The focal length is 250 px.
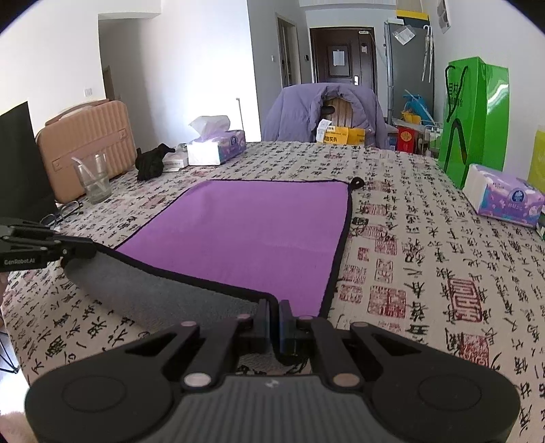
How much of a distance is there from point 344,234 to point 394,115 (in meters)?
3.028

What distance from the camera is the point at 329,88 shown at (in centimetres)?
91.1

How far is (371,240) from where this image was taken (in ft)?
0.938

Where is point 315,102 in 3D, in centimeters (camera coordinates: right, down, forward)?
(18.1, -62.0, 96.3)

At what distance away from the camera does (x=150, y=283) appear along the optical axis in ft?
0.577

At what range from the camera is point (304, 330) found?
0.094m

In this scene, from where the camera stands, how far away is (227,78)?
2.548 m

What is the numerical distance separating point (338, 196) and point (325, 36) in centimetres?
497.5

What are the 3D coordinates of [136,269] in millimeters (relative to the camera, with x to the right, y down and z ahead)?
(-111, 19, 183)

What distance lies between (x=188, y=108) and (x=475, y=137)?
3518mm

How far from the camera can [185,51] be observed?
97.04 inches

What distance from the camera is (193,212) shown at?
1.240 ft

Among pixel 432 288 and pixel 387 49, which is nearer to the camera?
pixel 432 288

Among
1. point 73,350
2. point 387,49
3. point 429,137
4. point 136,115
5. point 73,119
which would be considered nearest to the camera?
point 73,350

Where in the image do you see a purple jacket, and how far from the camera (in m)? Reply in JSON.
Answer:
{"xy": [306, 108], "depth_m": 1.004}

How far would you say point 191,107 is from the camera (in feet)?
9.722

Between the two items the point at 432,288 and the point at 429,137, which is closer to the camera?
the point at 432,288

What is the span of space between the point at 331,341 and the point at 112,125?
2.637 ft
